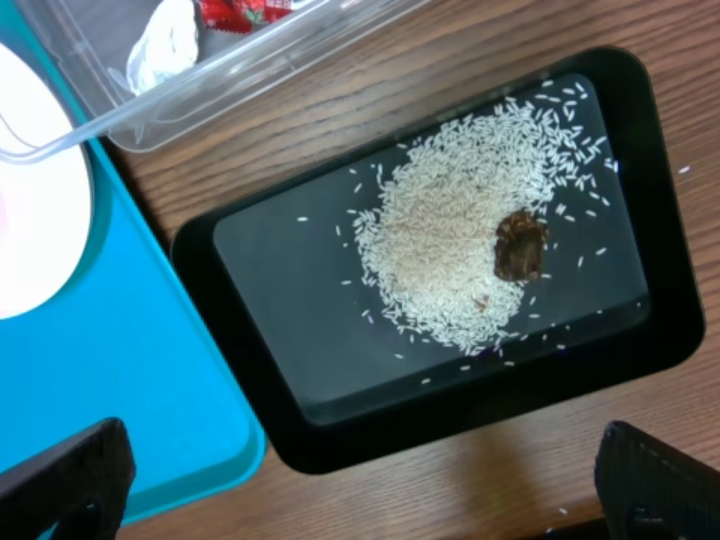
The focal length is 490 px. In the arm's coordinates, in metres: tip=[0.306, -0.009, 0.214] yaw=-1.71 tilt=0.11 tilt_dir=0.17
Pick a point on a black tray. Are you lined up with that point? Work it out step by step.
Black tray: at (347, 405)
Where the gripper would land: (376, 211)
Gap right in the image ≈ -0.019 m
Gap up in the image ≈ -0.142 m
Image right, in the arm's axes = (cos(yaw), sin(yaw)) = (cos(-1.71), sin(-1.71)) = (-0.139, -0.990)
Image up, in the arm's axes = (-sin(yaw), cos(yaw)) = (0.990, -0.139)
Move = gap right × image right + gap up × image up = -0.019 × (-0.139, -0.990) + (-0.142) × (0.990, -0.139) = (-0.138, 0.039) m
Target = tip + move = (0.306, -0.009) + (-0.138, 0.039) = (0.168, 0.030) m
Length of the move = √((-0.138)² + 0.039²) = 0.143 m
Lined up (within 0.02 m)? 0.143 ≥ 0.02, so no
